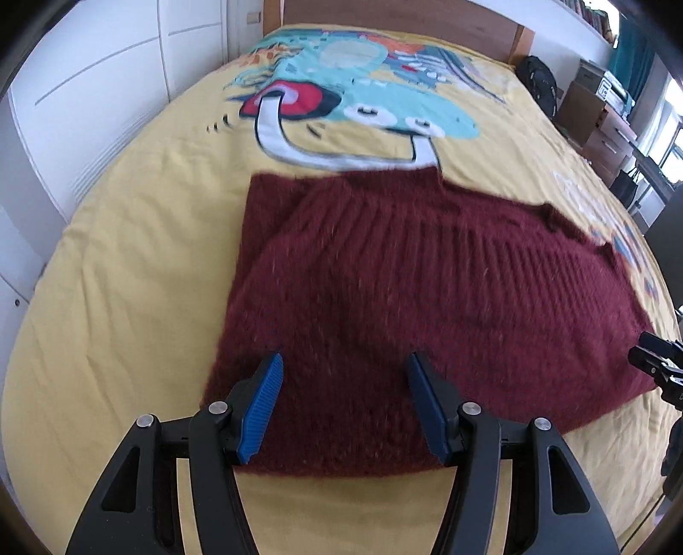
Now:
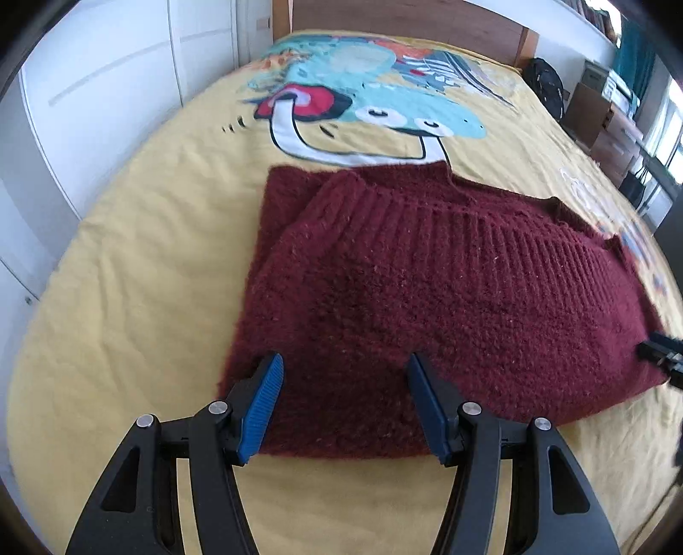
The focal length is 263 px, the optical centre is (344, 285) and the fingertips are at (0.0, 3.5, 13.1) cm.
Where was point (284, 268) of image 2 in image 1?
[264, 285]
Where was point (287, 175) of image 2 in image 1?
[270, 184]
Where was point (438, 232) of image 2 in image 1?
[426, 245]
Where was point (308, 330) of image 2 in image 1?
[291, 349]
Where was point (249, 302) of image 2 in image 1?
[229, 321]
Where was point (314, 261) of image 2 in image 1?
[296, 276]
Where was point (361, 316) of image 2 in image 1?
[345, 335]
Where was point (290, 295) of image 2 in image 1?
[270, 314]
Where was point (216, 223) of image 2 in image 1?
[198, 233]
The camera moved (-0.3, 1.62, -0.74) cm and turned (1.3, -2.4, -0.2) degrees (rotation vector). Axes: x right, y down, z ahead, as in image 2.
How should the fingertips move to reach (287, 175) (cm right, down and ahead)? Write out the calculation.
In image 1: (270, 184)
Lens distortion: small
Without the rotation = (270, 184) rotated by (-1.3, 2.4, 0.2) degrees = (283, 192)
Disparity in y = 192 - 175 = 17 px
Pixels from centre = 192 - 285 = -93 px
Depth = (focal length × move down - pixels from centre × move ahead) / disparity = (263 × 1.62 - (-93) × (-0.74)) / 17 = (426.06 - 68.82) / 17 = 357.24 / 17 = 21.0 cm
Right of the camera ≈ -4.9 cm
Down from the camera ≈ -9.5 cm
From the fingertips = (right, down, depth) - fingertips = (-4.9, -9.5, 21.0) - (0.0, 3.5, 13.1) = (-4.9, -13.0, 7.9) cm
Would the fingertips close on that exact spot? no
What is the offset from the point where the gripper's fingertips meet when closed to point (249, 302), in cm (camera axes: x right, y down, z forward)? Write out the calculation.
In image 1: (229, 321)
Lens distortion: too large to triangulate
Estimated depth ≈ 14.5 cm
Right of the camera ≈ -5.5 cm
Down from the camera ≈ 1.0 cm
From the fingertips = (right, down, depth) - fingertips = (-5.5, 1.0, 14.5) - (0.0, 3.5, 13.1) = (-5.5, -2.5, 1.4) cm
Would the fingertips close on that exact spot? no
